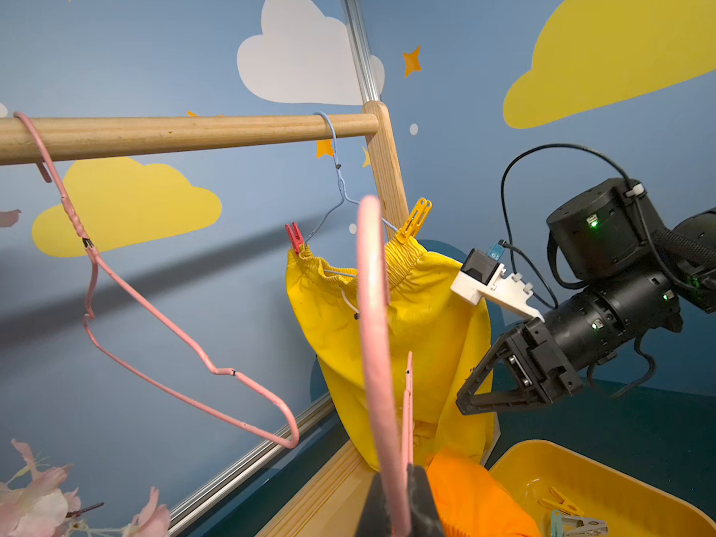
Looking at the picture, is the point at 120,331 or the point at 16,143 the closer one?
the point at 16,143

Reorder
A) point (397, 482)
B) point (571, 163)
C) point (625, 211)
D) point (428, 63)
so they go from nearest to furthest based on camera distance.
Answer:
point (397, 482), point (625, 211), point (571, 163), point (428, 63)

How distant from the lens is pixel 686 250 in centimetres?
22.0

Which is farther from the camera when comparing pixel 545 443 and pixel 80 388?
pixel 80 388

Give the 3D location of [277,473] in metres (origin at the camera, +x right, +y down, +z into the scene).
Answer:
(-0.155, 0.382, 0.646)

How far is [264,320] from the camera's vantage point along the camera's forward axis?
676 mm

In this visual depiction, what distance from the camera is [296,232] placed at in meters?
0.55

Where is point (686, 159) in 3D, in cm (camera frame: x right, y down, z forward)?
(51.8, -16.1, 46.9)

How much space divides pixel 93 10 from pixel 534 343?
68.6cm

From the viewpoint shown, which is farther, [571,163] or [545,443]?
[571,163]

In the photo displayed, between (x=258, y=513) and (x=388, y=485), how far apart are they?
2.105 feet

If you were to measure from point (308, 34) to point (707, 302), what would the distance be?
2.575ft

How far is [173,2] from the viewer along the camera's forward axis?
57.5 centimetres

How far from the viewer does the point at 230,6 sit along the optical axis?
629mm

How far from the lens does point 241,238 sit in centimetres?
64.8

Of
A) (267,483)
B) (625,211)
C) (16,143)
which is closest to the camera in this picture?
(625,211)

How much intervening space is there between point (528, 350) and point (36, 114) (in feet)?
2.10

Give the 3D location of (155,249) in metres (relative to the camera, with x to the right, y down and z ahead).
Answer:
(-0.315, -0.025, 0.563)

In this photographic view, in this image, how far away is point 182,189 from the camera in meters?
0.59

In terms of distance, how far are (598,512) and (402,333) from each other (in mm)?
347

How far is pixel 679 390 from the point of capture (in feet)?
1.79

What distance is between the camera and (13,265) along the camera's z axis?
46.6 centimetres

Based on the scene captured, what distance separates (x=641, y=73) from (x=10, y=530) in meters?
0.82
